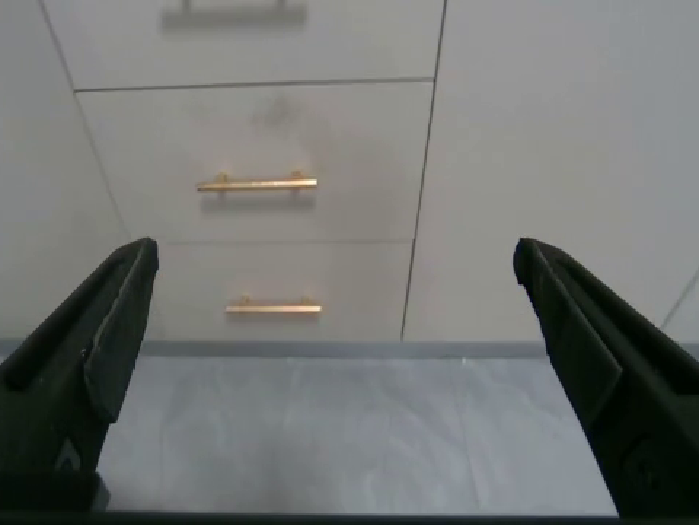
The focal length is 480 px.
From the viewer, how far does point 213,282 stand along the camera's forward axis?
76.6cm

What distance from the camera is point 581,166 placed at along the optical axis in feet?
2.164

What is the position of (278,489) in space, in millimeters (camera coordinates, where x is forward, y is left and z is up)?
(775, 118, -374)

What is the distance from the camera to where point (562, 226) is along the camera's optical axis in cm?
73.2

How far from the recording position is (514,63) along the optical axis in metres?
0.555

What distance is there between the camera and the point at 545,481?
797 millimetres

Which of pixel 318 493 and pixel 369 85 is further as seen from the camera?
pixel 318 493

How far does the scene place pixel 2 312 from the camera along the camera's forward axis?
2.646ft

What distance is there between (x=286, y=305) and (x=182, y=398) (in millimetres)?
286

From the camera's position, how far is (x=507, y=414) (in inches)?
34.18

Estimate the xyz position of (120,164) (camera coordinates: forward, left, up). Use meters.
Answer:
(0.598, 0.303, 0.130)

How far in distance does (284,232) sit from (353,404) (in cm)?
36.2

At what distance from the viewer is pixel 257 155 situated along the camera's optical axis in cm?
60.7

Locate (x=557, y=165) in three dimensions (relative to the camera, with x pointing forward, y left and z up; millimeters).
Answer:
(655, -271, 128)

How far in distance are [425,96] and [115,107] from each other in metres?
0.372

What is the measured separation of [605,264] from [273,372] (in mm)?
605

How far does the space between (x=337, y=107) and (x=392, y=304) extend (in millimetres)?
376

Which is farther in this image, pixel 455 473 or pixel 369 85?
pixel 455 473

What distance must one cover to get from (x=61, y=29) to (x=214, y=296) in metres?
0.443

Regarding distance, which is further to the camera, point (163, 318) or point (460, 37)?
point (163, 318)

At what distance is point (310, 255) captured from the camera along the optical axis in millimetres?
737
